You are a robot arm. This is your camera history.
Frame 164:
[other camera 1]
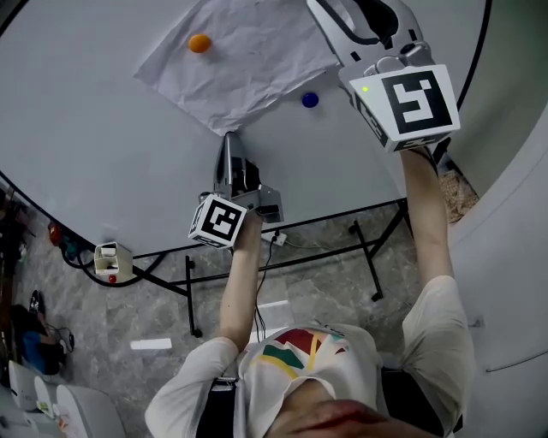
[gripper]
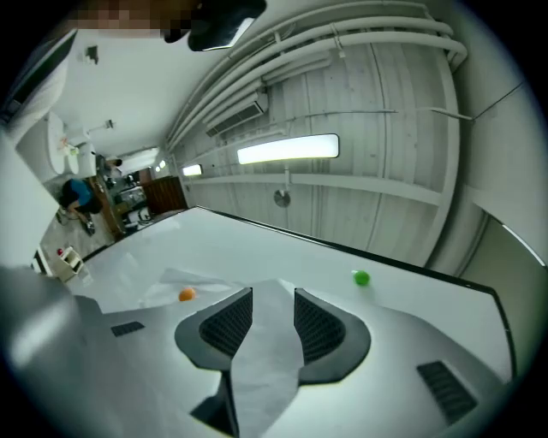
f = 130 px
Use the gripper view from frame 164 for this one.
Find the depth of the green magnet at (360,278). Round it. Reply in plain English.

Close to 17 centimetres.

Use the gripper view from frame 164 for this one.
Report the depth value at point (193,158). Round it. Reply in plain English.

Point (193,158) sits about 279 centimetres away.

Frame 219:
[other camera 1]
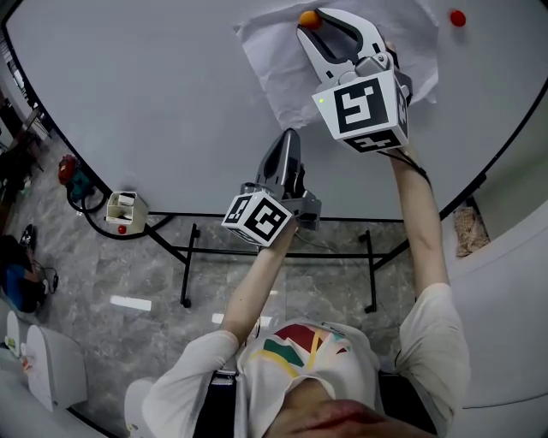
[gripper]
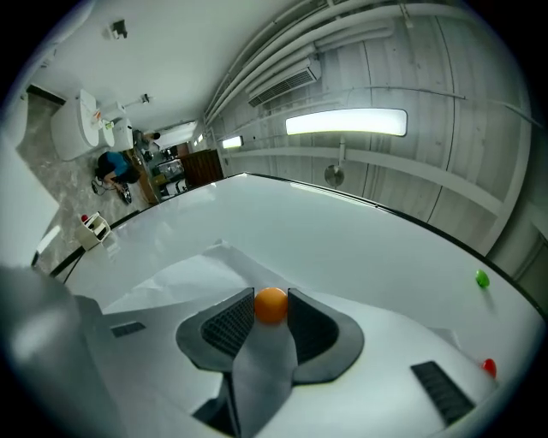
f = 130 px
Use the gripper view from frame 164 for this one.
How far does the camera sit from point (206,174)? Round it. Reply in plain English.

266 centimetres from the camera.

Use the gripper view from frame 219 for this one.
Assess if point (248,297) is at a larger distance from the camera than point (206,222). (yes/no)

No

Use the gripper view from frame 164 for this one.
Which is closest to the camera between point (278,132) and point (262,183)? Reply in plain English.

Point (278,132) sits closer.

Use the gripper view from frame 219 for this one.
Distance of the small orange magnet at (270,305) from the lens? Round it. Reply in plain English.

Roughly 10 centimetres.

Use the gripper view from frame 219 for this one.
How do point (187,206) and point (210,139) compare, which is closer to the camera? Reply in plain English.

It's point (187,206).

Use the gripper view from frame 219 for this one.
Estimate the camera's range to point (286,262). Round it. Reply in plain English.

The camera is 15 centimetres from point (286,262).

